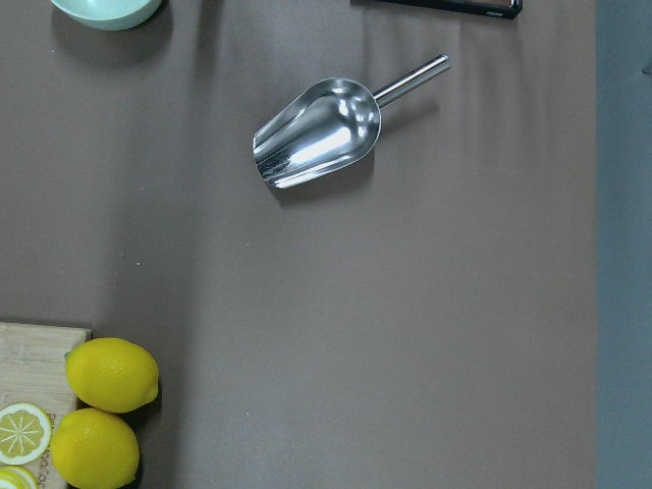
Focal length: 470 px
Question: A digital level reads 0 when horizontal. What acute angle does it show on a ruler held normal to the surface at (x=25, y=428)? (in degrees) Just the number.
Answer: 87

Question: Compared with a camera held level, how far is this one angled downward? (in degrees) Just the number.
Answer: 81

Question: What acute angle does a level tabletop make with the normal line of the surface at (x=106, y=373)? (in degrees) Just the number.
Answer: 83

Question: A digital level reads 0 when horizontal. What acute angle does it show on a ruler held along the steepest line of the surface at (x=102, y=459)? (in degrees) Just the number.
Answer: 23

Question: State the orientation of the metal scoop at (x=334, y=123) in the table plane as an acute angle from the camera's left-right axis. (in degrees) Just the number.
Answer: 26

